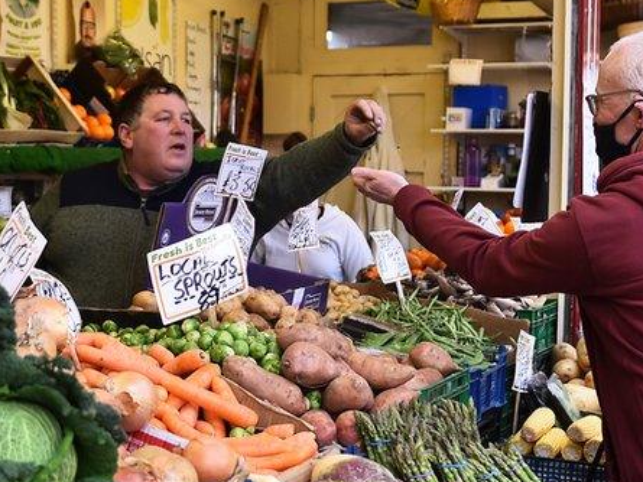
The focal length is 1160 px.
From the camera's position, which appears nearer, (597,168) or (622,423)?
(622,423)

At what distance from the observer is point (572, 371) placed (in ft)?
15.2

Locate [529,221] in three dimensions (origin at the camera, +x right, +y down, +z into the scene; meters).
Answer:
(1.22, -0.11, 6.87)

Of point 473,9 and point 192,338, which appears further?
point 473,9

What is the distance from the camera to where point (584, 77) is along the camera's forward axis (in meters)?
4.94

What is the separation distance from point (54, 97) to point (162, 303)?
4613mm

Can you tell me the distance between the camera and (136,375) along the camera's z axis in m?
2.59

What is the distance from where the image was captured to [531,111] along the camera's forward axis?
664 cm

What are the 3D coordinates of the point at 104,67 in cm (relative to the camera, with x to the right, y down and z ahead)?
(-158, -127, 841)

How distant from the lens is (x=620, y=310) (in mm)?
2669

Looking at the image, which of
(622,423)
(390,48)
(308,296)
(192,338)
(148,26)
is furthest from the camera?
(390,48)

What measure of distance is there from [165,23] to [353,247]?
14.2 ft

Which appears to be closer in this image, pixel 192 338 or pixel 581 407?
pixel 192 338

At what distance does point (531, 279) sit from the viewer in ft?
8.93

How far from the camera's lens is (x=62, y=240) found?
429 cm

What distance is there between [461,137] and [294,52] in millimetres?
1959

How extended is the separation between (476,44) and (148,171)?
24.5 feet

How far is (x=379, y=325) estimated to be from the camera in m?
4.09

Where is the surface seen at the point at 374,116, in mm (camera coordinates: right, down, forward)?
(181, -424, 3959)

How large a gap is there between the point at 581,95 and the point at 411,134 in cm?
648

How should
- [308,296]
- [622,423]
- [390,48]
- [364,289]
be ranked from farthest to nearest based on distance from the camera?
[390,48]
[364,289]
[308,296]
[622,423]

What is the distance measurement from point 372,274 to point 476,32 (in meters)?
6.39

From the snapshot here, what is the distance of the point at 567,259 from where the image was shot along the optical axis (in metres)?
2.63
